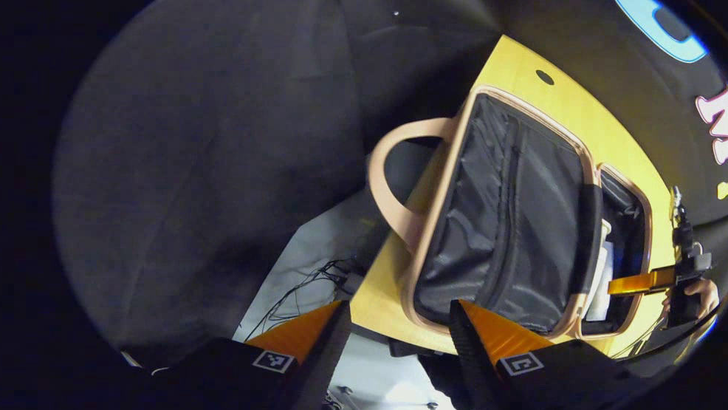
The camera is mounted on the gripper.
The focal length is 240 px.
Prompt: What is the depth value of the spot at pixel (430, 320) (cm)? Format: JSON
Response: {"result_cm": 17.1}

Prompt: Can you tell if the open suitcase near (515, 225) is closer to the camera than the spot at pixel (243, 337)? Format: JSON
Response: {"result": true}

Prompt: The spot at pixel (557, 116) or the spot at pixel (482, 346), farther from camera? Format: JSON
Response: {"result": "spot at pixel (557, 116)"}

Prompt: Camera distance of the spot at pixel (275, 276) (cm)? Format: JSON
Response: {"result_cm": 87.1}

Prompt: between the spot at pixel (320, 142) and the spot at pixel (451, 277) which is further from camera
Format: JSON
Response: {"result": "spot at pixel (320, 142)"}

